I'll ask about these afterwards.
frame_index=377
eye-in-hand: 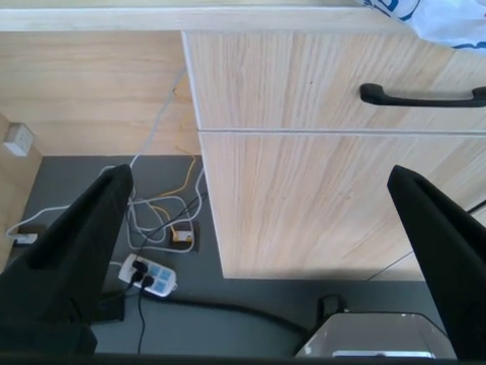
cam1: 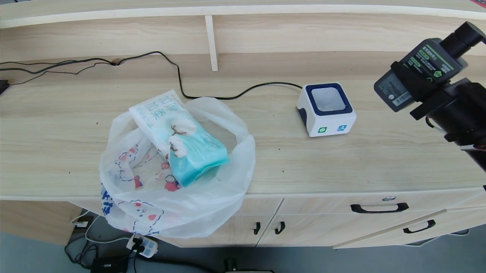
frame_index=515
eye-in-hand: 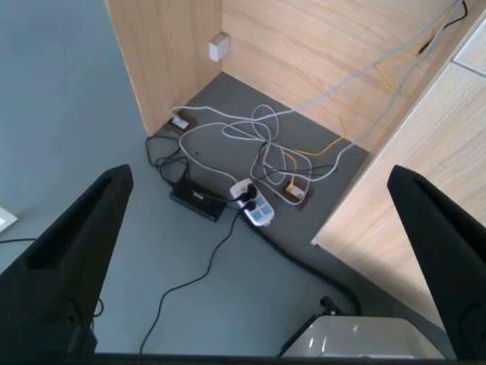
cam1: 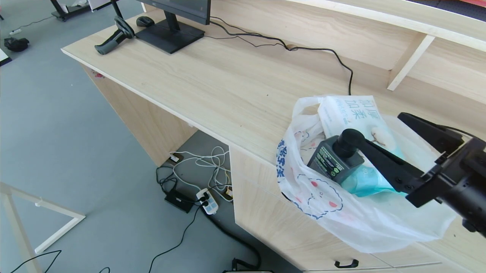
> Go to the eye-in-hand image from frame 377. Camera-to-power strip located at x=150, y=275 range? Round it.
roughly 99 cm
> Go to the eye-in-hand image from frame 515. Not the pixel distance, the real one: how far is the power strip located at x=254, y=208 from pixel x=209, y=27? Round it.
roughly 64 cm
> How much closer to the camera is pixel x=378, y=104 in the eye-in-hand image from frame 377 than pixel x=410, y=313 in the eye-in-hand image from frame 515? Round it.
68 cm
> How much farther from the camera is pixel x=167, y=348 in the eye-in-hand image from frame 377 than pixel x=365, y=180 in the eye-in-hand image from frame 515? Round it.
22 cm
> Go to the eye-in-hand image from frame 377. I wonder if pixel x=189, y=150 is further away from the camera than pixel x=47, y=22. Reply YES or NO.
YES
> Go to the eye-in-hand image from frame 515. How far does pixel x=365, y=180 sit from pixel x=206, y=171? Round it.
roughly 59 cm
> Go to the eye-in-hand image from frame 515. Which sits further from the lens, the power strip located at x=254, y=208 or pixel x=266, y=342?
the power strip located at x=254, y=208
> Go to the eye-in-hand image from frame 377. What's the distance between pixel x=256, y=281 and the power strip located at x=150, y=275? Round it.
roughly 32 cm
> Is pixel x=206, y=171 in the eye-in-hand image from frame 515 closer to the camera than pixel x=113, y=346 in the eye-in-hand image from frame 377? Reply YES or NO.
NO
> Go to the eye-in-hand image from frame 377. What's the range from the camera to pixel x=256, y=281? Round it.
roughly 102 cm
